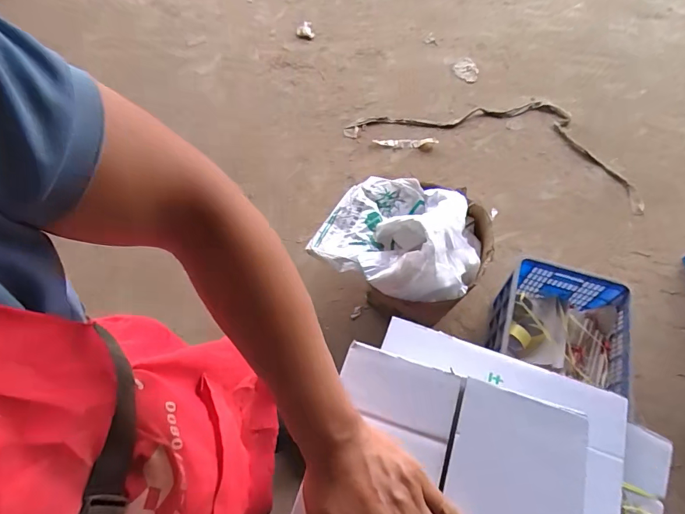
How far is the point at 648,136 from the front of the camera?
1896mm

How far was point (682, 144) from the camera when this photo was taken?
1.852m

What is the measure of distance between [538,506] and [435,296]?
2.842ft

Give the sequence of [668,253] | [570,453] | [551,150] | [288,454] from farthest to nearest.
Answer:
[551,150] → [668,253] → [288,454] → [570,453]

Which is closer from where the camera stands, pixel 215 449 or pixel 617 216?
pixel 215 449

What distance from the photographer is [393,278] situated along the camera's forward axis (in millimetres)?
1246

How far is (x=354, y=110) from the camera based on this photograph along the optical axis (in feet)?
6.989

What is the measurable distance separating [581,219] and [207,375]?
172.5 centimetres

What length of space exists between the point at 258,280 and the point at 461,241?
1.050 metres

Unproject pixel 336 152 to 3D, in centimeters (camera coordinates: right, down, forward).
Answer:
(-2.5, -50.7, 198.0)

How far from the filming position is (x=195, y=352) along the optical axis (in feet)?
1.685

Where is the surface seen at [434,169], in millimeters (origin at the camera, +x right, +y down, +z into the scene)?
(432, -410, 1885)

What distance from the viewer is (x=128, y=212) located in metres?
0.308

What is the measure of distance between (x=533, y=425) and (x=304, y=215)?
1631 mm

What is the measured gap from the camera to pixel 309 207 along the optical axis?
1941 mm

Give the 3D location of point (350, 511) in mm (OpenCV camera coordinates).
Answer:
(7, 208, 333)

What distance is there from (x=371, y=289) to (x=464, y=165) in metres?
0.824

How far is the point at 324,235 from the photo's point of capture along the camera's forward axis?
1427mm

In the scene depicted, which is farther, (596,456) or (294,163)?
(294,163)

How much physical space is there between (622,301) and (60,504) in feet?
4.750

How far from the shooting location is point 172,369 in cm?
45.1

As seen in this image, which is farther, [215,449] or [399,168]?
[399,168]

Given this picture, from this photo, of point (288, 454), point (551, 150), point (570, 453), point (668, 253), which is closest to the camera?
point (570, 453)
